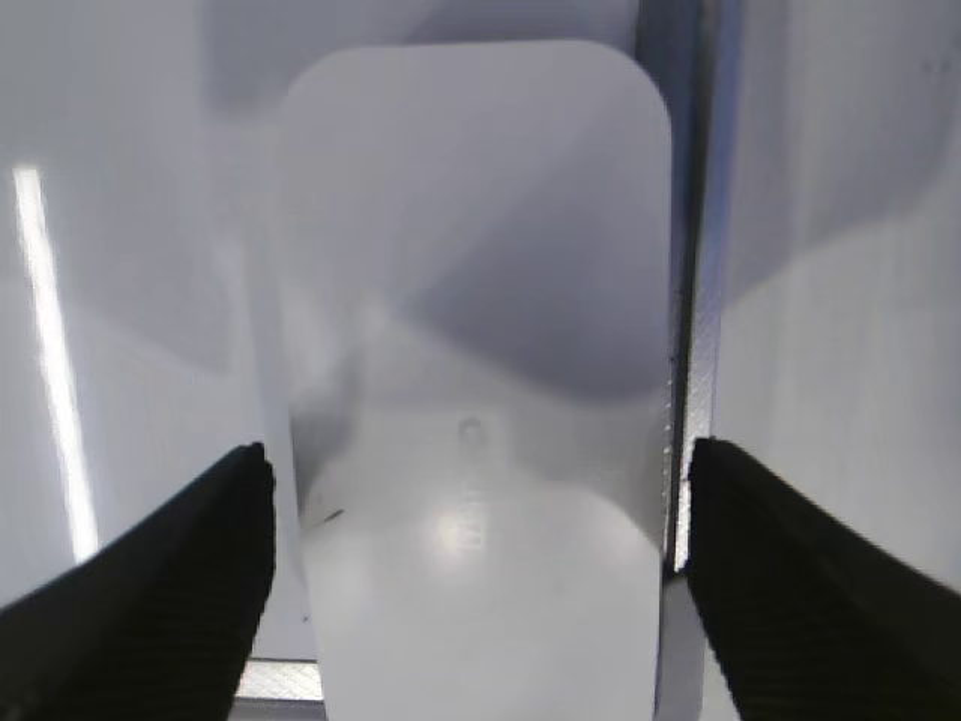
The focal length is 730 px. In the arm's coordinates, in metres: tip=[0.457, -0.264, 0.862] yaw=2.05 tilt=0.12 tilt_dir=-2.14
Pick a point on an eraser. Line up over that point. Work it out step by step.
Eraser: at (478, 377)
Spot straight below the gripper: (477, 478)
Error right in the picture ≈ 0.000 m
Error up in the picture ≈ 0.018 m
Picture right, in the arm's axes = (cos(yaw), sin(yaw)) = (cos(2.05), sin(2.05)) = (-0.461, 0.887)
Picture up, in the arm's axes = (-sin(yaw), cos(yaw)) = (-0.887, -0.461)
Move = error right × picture right + error up × picture up = 0.000 × (-0.461, 0.887) + 0.018 × (-0.887, -0.461) = (-0.016, -0.008) m
Target = tip + move = (0.457, -0.264) + (-0.016, -0.008) = (0.441, -0.272) m
Length of the move = √((-0.016)² + (-0.008)²) = 0.018 m
Lined up before moving (within 0.02 m)? 0.018 < 0.02, so yes
